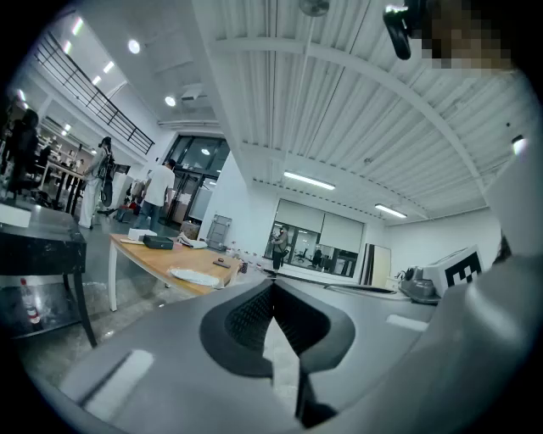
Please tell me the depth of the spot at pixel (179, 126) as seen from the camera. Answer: 469.5 cm
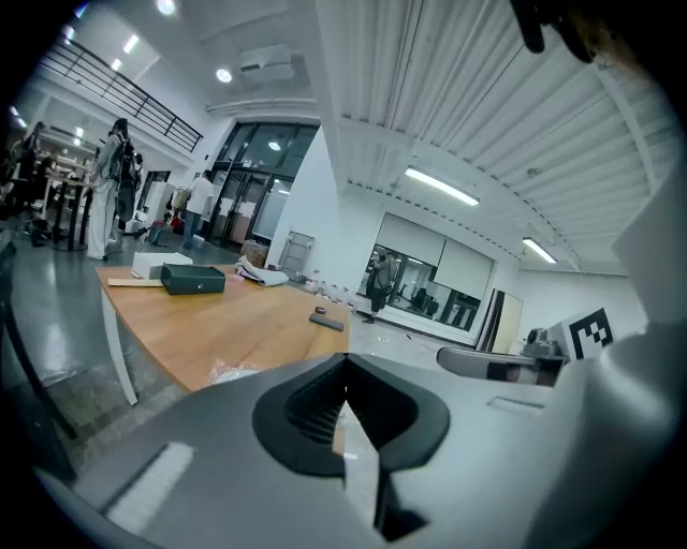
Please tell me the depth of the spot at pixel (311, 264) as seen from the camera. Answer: 366.3 cm
